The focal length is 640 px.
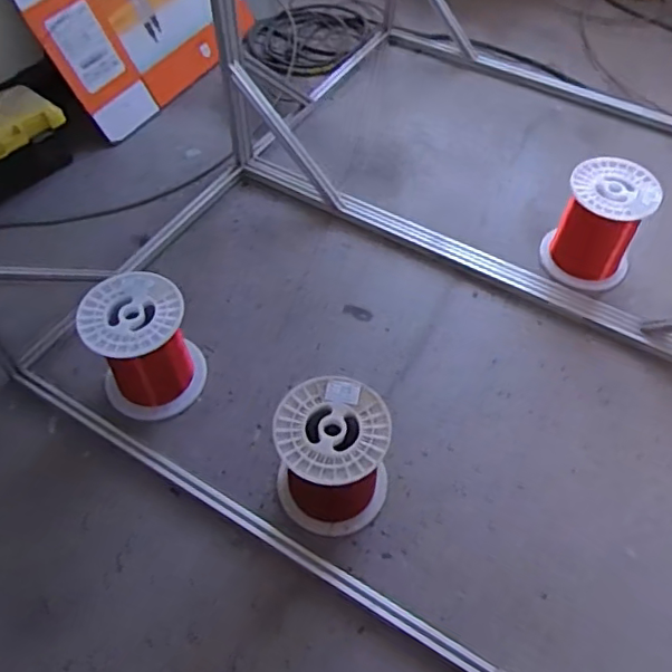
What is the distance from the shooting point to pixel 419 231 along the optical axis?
168.4 centimetres

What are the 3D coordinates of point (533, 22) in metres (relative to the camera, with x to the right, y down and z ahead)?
(0.678, -1.078, 2.195)

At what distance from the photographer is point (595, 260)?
1502 mm

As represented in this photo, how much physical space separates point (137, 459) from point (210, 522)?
0.22 meters

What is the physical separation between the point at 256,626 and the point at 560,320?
0.95 meters

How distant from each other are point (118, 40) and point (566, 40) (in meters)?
1.44

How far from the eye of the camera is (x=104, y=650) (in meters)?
1.06

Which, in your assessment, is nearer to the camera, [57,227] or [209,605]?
[209,605]

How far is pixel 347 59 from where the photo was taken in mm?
2088

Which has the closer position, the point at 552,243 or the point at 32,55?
the point at 552,243

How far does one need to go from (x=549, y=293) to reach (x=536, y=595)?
71.3 cm

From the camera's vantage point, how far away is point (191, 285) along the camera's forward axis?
5.090 feet

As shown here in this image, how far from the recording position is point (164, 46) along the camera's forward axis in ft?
6.39

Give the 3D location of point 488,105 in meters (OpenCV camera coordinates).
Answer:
(0.459, -0.695, 1.922)

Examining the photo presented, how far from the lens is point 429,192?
1.80m

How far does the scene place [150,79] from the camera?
1.88 metres

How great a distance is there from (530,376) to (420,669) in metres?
0.65

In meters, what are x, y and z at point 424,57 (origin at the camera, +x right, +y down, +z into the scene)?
(0.284, -0.892, 2.042)

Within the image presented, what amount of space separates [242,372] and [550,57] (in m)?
1.48

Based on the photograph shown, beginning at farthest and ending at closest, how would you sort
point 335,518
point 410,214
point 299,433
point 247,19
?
point 247,19 > point 410,214 > point 335,518 > point 299,433

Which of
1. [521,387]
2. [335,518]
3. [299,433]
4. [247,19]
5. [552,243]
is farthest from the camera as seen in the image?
[247,19]

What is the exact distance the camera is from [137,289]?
124.6cm

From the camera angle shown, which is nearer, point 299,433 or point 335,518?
point 299,433
